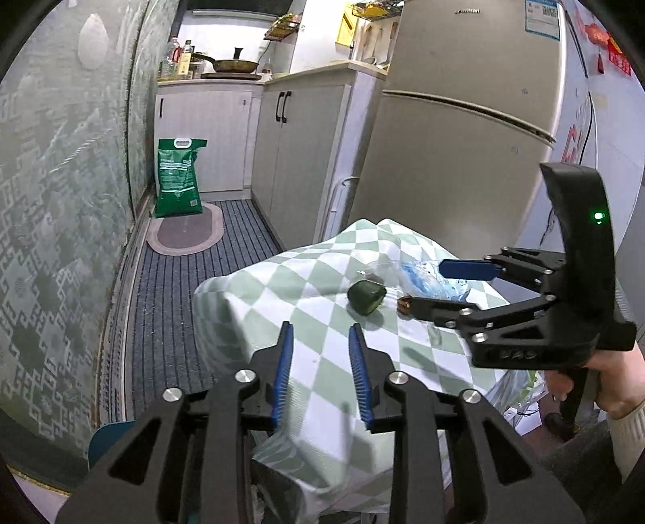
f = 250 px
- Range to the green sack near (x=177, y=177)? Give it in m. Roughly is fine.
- approximately 1.07 meters
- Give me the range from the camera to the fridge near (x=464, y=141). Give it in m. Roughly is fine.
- approximately 0.32 meters
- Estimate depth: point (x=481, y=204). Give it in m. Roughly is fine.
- approximately 0.33 meters
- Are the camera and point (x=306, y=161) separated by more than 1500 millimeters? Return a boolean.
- false
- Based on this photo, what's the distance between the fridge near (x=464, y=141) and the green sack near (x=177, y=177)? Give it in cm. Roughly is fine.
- approximately 126 centimeters
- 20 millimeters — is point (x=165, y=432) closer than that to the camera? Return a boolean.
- false
